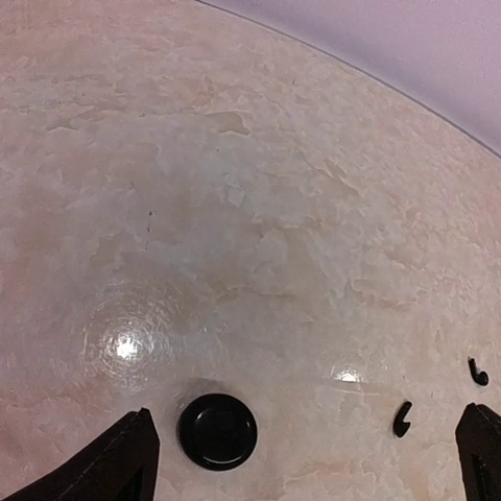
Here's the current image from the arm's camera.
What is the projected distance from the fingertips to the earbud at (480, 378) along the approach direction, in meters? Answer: 0.178 meters
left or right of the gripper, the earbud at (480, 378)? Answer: right
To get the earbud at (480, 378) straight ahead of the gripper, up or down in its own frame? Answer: down
